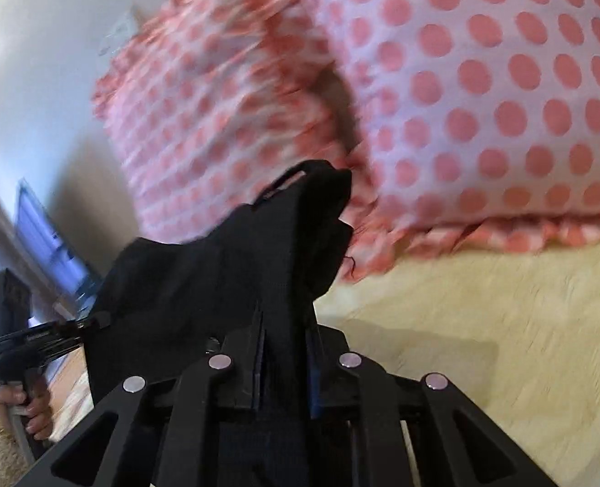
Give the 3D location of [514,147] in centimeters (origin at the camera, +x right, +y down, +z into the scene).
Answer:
(17.8, -7.7, 17.1)

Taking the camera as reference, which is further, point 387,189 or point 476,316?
point 387,189

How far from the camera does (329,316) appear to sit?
265mm

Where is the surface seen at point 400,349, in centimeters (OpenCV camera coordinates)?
(8.0, 8.4, 20.1)

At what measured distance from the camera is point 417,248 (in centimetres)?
26.9

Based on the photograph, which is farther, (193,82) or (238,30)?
(193,82)

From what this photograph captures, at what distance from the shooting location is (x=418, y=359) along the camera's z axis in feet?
0.611

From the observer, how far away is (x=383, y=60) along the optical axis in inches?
7.96

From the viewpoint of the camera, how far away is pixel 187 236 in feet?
1.452

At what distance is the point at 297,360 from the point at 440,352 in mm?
148

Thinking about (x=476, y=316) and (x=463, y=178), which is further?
(x=463, y=178)

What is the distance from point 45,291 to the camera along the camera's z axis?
7.038 feet

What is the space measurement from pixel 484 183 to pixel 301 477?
0.248m

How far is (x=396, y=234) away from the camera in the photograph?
283 mm

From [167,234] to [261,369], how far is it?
1.488ft

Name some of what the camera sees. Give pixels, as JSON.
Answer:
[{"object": "pants", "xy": [212, 268]}]

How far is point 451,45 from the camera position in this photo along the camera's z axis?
0.514 ft

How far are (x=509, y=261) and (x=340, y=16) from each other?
0.279 metres
